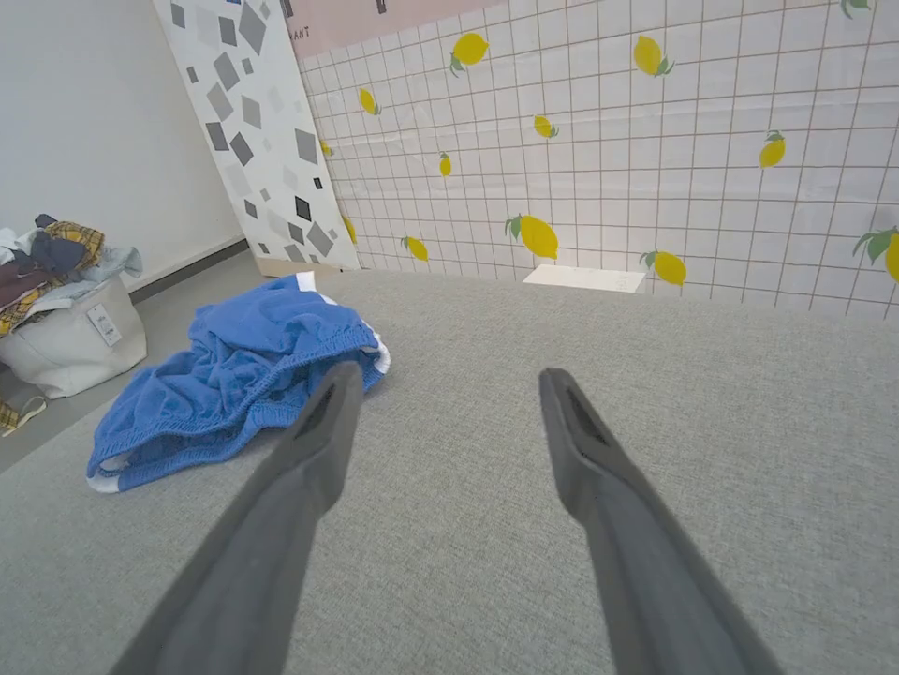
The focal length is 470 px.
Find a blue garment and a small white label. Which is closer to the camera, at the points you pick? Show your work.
Blue garment: at (231, 387), depth ~ 30.4 cm
Small white label: at (98, 315), depth ~ 123.1 cm
Comparison: 30.4 < 123.1
Answer: blue garment
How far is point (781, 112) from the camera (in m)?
0.628
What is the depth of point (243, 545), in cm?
6.7
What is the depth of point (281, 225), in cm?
144.9
